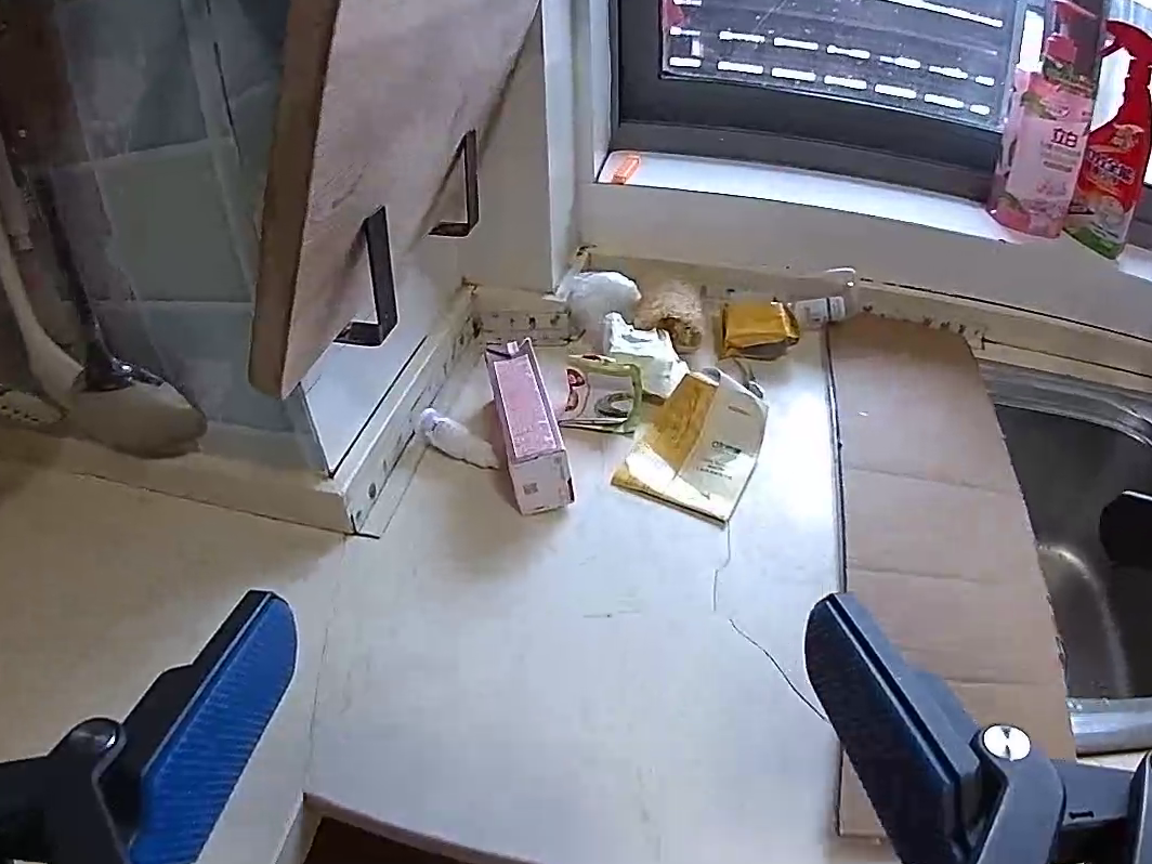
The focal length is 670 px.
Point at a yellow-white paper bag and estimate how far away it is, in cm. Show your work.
Pixel: (693, 448)
Opposite edges: (651, 422), (752, 468)
Size in the image = sqrt((752 - 651)^2 + (468 - 422)^2) = 111 px
True size: about 8.7 cm
Depth = focal length * true size / size in the image = 670 * 8.7 / 111 = 52.5 cm
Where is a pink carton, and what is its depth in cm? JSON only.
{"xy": [527, 427], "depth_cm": 45.0}
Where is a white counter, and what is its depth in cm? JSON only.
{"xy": [547, 638], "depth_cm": 38.4}
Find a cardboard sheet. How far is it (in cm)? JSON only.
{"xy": [926, 529], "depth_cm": 41.8}
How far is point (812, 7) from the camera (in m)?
0.612
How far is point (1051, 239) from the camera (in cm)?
56.5
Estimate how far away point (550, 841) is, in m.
0.288
